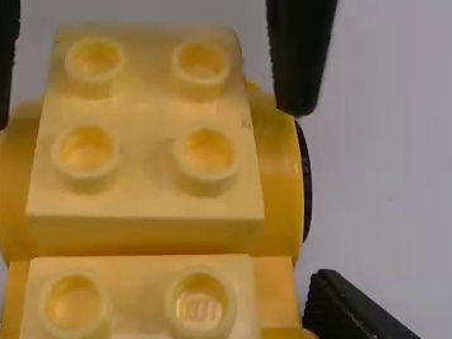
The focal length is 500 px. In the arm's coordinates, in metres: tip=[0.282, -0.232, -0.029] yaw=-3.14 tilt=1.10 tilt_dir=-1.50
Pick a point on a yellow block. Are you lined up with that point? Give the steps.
Yellow block: at (145, 167)
Going straight down, the gripper lands at: (154, 301)
Error right in the picture ≈ 0.003 m
Error up in the picture ≈ 0.007 m
Picture right, in the arm's axes = (cos(yaw), sin(yaw)) = (cos(-3.14), sin(-3.14)) = (-1.000, -0.002)
Picture up, in the arm's axes = (-sin(yaw), cos(yaw)) = (0.002, -1.000)
Move = error right · picture right + error up · picture up = 0.003 · (-1.000, -0.002) + 0.007 · (0.002, -1.000) = (-0.003, -0.007) m
Target = tip + move = (0.282, -0.232) + (-0.003, -0.007) = (0.279, -0.239) m
Length of the move = √((-0.003)² + (-0.007)²) = 0.008 m
Lined up (within 0.02 m)? 0.008 < 0.02, so yes
